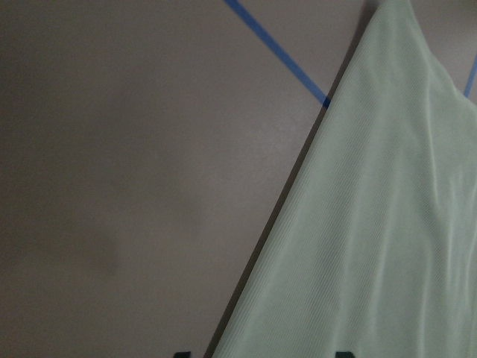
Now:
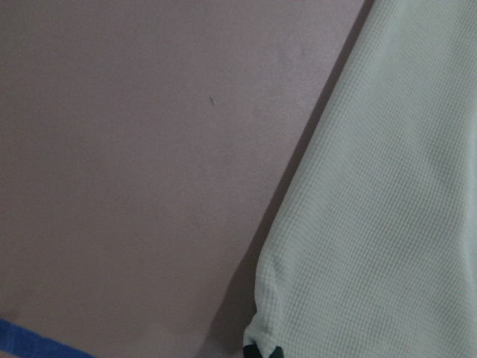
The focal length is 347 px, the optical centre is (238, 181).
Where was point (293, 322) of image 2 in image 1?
out of view
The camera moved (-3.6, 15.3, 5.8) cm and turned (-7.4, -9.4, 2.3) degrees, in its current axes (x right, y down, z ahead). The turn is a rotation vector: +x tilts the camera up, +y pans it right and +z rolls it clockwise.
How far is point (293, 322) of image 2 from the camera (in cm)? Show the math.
In image 1: out of view, so can't triangulate
Depth by eye: about 16.7 cm
